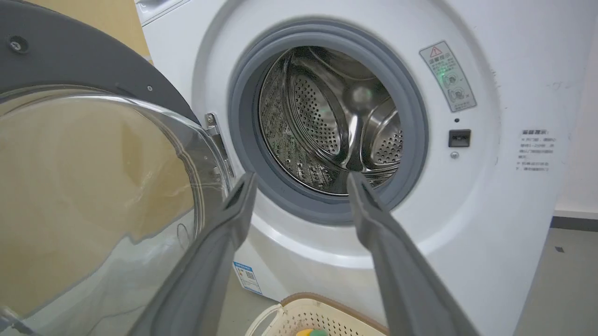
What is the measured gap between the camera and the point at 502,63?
0.210 m

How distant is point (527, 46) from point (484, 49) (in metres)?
0.034

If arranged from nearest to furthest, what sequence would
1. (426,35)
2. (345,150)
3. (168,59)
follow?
(426,35) → (168,59) → (345,150)

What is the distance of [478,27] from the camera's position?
209 millimetres

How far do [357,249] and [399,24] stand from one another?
0.357 meters

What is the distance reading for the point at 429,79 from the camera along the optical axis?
0.260 meters

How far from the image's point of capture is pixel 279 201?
0.473 meters

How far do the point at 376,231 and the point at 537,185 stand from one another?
28.1 cm

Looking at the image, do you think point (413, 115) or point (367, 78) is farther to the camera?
point (367, 78)

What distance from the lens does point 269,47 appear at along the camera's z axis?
33.1 cm

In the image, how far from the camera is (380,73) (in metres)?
0.278

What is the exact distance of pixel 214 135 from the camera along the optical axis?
456mm

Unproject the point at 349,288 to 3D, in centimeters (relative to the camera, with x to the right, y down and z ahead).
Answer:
(10.4, 24.3, 45.4)

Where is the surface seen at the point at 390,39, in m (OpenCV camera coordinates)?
(0.108, -0.147, 0.262)

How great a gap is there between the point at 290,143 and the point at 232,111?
324 millimetres

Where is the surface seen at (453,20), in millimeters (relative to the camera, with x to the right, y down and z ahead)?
(158, -148, 223)

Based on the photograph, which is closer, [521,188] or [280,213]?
[521,188]

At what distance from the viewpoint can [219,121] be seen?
0.452m

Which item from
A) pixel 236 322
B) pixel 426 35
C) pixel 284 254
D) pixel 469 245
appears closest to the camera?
pixel 426 35

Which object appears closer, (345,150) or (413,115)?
(413,115)

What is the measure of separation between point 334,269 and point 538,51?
428 millimetres

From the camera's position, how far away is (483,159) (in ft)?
0.868

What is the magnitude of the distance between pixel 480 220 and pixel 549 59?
188mm
